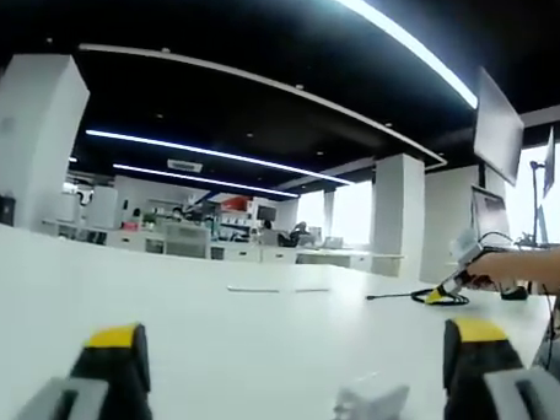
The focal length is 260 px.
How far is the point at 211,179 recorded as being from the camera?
609.8cm

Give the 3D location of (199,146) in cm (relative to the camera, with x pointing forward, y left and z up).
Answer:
(518.6, 171.2, 133.0)

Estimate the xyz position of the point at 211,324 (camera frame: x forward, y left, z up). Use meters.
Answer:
(0.348, 0.102, -0.170)

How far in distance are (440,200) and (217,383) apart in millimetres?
6126

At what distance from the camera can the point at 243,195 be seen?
21.682 feet

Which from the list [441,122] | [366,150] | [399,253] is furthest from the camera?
[366,150]

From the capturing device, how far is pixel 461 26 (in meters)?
1.529

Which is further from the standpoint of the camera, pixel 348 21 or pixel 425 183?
pixel 425 183

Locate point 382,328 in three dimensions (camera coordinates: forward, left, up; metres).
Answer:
(0.372, -0.168, -0.198)

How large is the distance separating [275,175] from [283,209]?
944 mm

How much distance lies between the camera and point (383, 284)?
82.2 cm

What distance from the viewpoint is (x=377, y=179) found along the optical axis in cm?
516.3

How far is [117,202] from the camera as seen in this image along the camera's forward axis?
2.190 m

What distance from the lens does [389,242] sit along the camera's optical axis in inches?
182.06

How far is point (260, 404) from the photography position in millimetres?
167

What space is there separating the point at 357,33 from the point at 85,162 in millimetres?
6493

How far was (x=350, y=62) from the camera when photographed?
2.598m

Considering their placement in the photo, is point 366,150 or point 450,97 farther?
point 366,150

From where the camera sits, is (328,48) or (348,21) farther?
(328,48)

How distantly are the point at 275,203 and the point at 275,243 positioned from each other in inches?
117.61

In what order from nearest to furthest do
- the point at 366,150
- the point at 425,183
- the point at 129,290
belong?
the point at 129,290 < the point at 366,150 < the point at 425,183

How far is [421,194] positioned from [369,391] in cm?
539.8

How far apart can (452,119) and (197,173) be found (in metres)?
5.537
